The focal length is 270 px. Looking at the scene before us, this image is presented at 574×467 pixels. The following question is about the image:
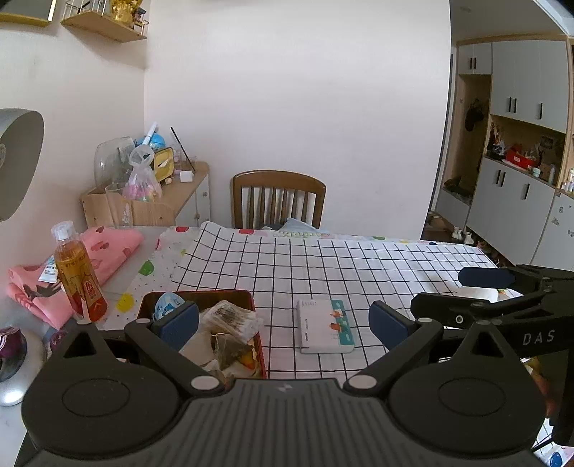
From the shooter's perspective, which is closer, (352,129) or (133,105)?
(133,105)

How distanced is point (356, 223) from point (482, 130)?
7.735 ft

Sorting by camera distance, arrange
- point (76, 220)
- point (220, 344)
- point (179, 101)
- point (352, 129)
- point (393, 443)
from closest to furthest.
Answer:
point (393, 443)
point (220, 344)
point (76, 220)
point (179, 101)
point (352, 129)

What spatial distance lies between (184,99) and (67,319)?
1.123 meters

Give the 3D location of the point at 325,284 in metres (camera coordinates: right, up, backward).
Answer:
(0.087, -0.096, -0.564)

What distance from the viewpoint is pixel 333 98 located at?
117.4cm

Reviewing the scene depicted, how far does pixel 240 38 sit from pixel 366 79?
65.0cm

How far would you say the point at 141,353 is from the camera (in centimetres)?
6.9

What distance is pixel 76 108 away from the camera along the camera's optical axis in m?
0.591

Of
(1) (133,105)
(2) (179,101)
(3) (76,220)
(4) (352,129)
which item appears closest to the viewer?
(3) (76,220)

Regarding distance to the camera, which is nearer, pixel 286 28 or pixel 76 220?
pixel 76 220

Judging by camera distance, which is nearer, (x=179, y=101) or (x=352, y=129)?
(x=179, y=101)

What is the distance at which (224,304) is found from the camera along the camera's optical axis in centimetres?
37.6

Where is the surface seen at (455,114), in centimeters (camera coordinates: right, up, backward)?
(206.9, 150.9, -249.7)

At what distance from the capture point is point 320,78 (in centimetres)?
112.6

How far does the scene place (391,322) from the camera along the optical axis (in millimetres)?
110

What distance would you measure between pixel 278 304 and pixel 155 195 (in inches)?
24.01

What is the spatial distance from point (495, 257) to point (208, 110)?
9.154 feet

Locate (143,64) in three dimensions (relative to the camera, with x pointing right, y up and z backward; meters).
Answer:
(-0.692, 0.857, -0.977)

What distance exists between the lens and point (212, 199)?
1.374 metres

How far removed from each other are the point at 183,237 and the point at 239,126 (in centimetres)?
75.3

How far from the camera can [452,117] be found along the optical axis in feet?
8.266

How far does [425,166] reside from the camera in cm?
136.1
